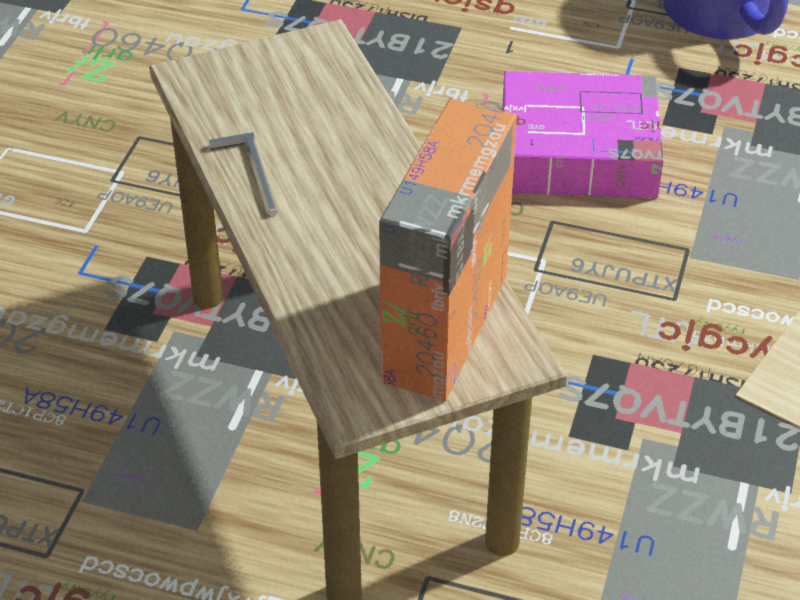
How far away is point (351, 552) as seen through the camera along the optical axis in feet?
2.20

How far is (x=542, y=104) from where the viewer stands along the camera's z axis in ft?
2.91

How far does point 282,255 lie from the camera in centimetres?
66.0

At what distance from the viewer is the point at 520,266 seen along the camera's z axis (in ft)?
2.76

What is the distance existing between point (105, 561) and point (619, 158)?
33.1 cm

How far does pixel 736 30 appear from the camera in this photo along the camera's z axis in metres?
0.96

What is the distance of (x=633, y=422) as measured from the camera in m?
0.77

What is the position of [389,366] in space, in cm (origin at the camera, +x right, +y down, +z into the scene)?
(-0.4, 2.4, 60.5)

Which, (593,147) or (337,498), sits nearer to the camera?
(337,498)

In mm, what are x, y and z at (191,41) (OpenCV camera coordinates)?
(-120, -149, 967)

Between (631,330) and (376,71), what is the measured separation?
0.773ft

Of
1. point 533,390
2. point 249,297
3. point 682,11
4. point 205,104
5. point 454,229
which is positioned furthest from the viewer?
point 682,11

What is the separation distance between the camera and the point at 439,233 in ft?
1.80

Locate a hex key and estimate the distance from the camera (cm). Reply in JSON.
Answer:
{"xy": [255, 163], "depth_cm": 69.2}

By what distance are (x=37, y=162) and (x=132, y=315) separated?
0.13 metres

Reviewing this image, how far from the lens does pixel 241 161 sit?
699 mm

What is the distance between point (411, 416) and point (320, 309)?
0.06m

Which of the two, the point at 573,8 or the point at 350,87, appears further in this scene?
the point at 573,8
